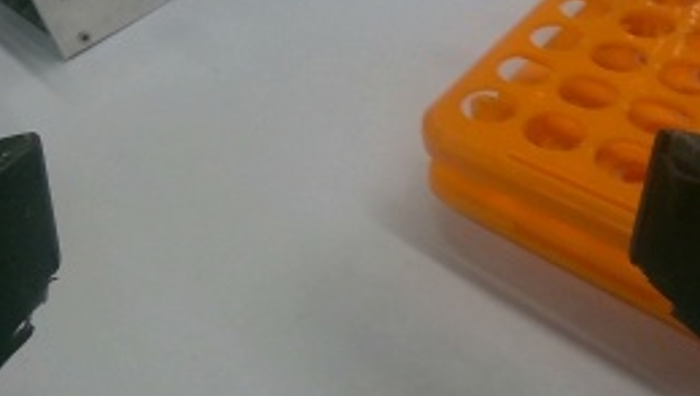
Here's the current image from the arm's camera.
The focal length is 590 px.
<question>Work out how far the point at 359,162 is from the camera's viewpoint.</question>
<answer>10 inches</answer>
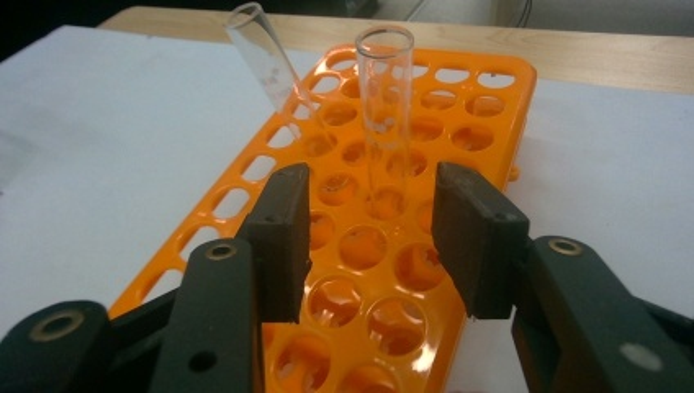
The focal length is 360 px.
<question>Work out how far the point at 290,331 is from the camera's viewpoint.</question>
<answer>5 inches</answer>
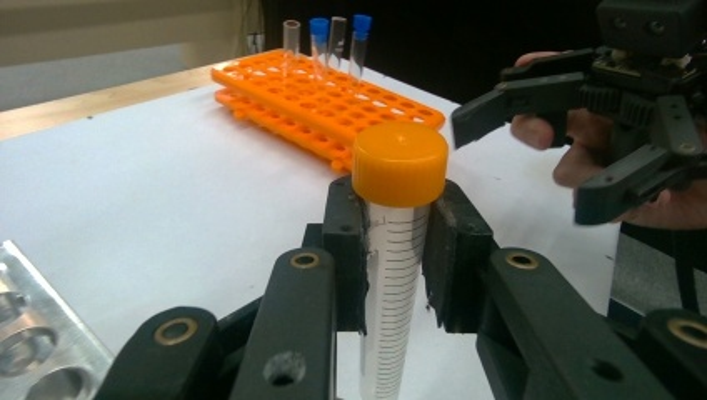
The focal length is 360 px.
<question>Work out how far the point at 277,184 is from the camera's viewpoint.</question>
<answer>13 inches</answer>
